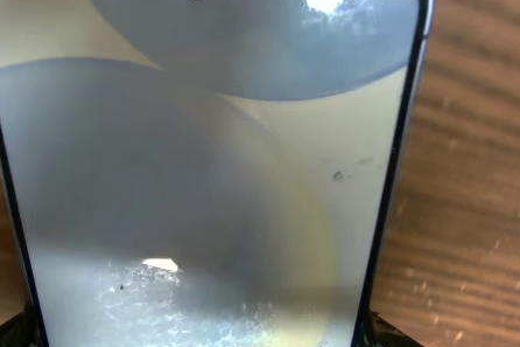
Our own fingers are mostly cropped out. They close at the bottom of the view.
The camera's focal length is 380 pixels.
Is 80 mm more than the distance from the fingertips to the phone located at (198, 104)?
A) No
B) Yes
B
